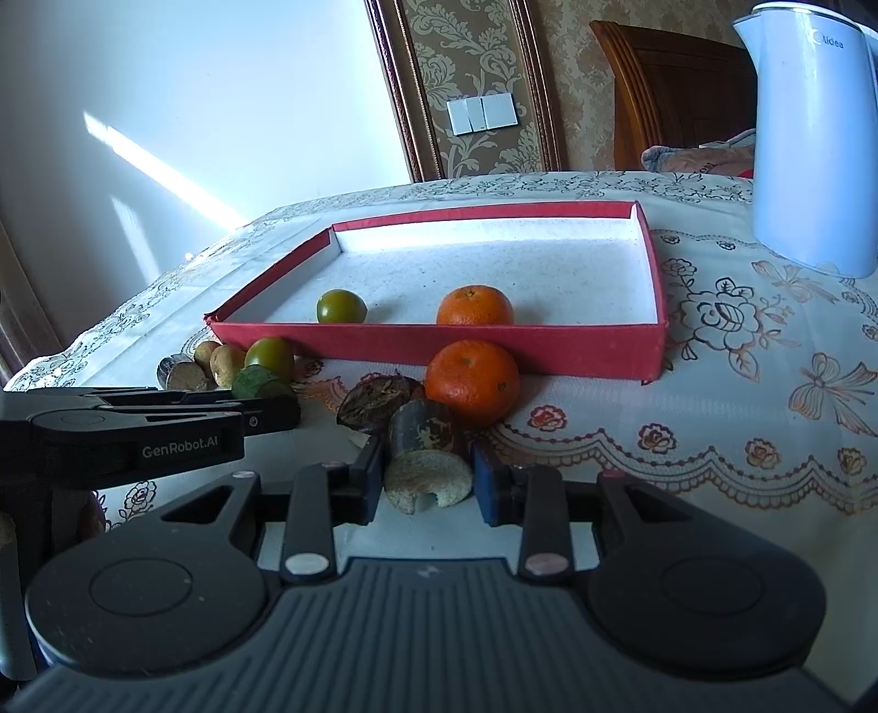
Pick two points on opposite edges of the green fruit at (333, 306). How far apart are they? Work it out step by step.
Physical span ~ 3.5 cm
Endpoints: (316, 306), (366, 306)
Span in pixels = 366 - 316 = 50 px
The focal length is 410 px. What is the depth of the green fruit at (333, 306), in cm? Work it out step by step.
Distance = focal length * physical span / span in pixels = 410 * 3.5 / 50 = 28.7 cm
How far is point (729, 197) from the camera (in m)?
0.38
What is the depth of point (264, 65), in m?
0.77
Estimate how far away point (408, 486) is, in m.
0.13
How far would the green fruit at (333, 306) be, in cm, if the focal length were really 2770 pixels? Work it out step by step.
Distance = focal length * physical span / span in pixels = 2770 * 3.5 / 50 = 193.9 cm
